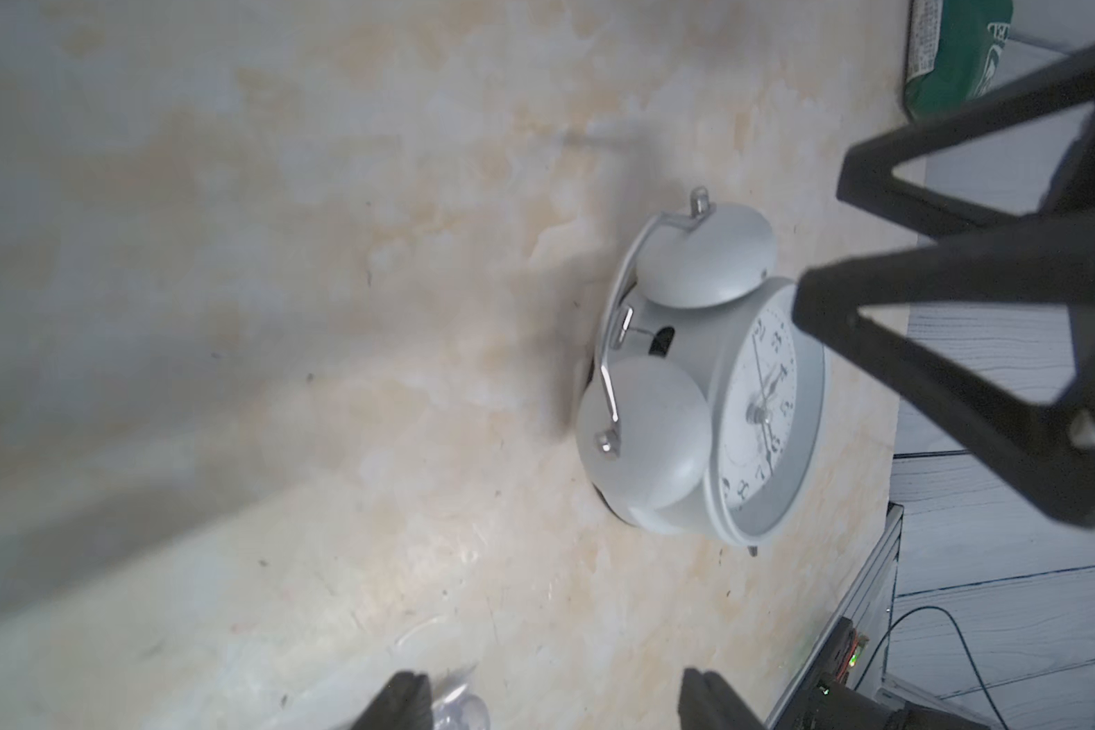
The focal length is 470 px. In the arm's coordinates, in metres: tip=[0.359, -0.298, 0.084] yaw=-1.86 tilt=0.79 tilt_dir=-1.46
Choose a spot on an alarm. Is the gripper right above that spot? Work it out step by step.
Alarm: at (701, 405)
Where the gripper would land: (397, 561)
Gap right in the image ≈ 0.078 m
Gap up in the image ≈ 0.042 m
Image right, in the arm's axes = (cos(yaw), sin(yaw)) = (cos(-1.86), sin(-1.86)) = (-0.285, -0.958)
Image up, in the arm's axes = (-sin(yaw), cos(yaw)) = (0.958, -0.285)
Move = gap right × image right + gap up × image up = 0.078 × (-0.285, -0.958) + 0.042 × (0.958, -0.285) = (0.018, -0.087) m
Target = tip + move = (0.359, -0.298) + (0.018, -0.087) = (0.377, -0.385) m
Distance to move = √(0.018² + (-0.087)²) = 0.089 m
Lined up (within 0.02 m)? 0.089 ≥ 0.02, so no
